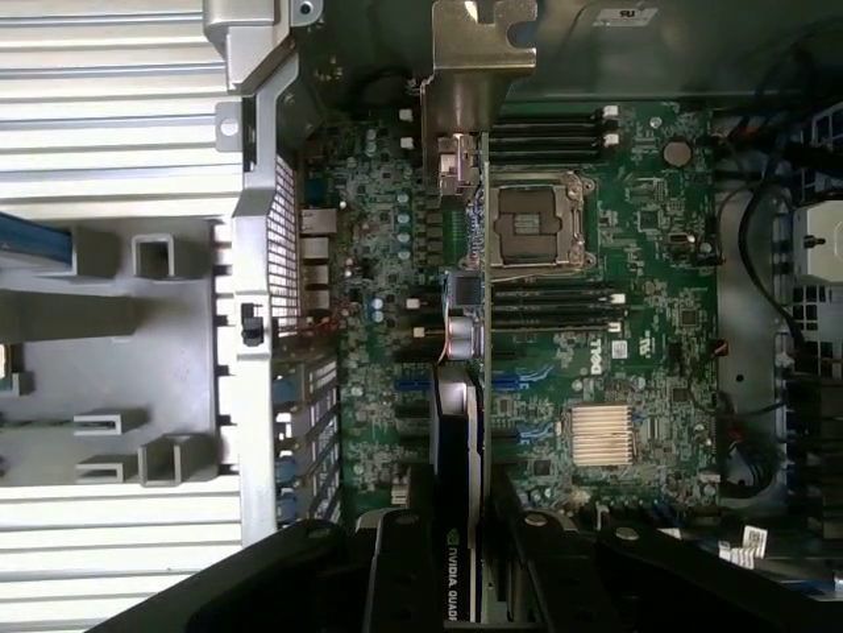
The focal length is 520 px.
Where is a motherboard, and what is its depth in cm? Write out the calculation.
Position in the image: (603, 335)
Edges: (324, 315), (715, 308)
Size in the image = √((715 - 324)² + (315 - 308)²) = 391 px
True size ≈ 29.1 cm
Depth = focal length · true size / size in the image = 520 · 29.1 / 391 = 38.7 cm
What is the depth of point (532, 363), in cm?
38.7
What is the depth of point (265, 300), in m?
0.237
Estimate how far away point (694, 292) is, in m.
0.388
